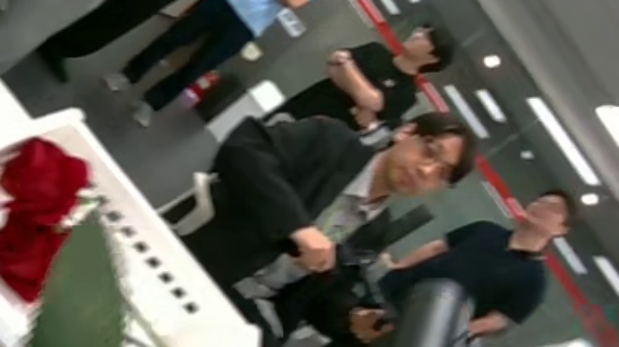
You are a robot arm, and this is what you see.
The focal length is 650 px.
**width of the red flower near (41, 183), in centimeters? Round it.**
8 cm

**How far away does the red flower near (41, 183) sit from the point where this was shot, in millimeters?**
603 mm

